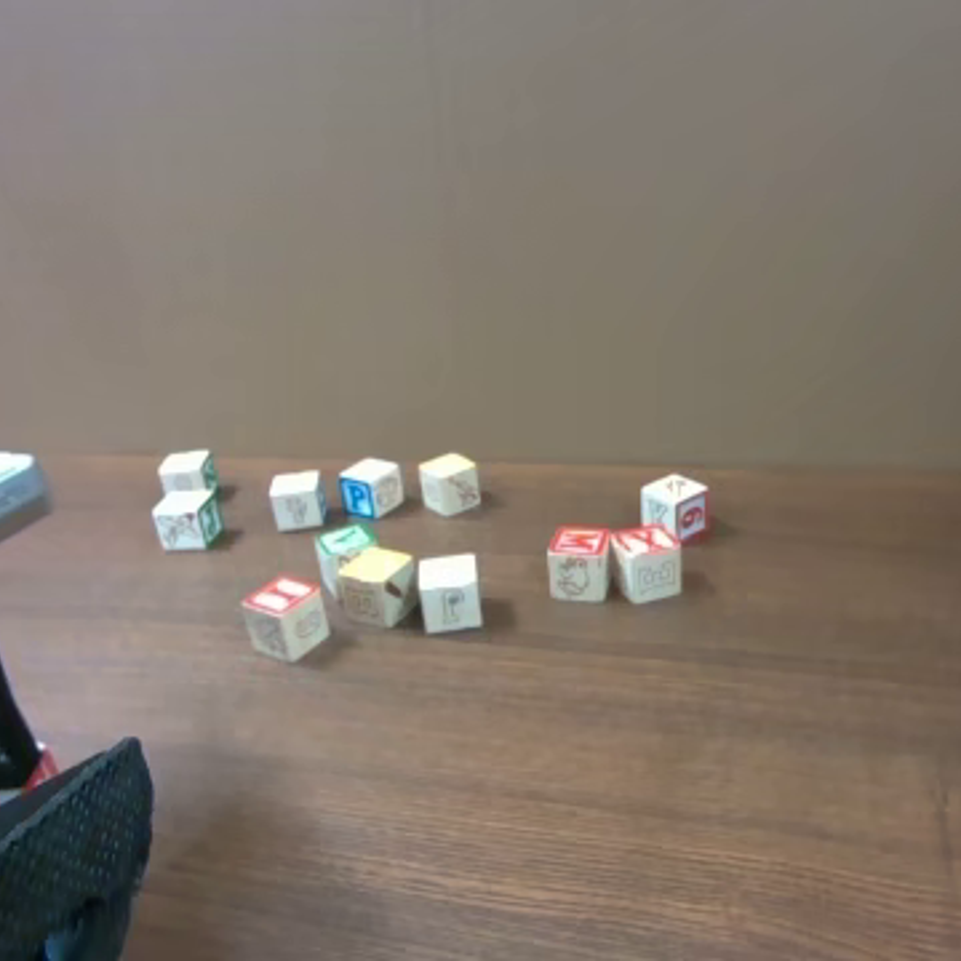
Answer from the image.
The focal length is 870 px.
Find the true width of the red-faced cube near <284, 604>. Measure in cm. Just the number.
3.9
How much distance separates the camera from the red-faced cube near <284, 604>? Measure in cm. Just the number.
44.0
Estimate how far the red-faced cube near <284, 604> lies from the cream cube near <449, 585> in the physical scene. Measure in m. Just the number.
0.084
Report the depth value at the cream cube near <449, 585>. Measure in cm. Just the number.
44.9
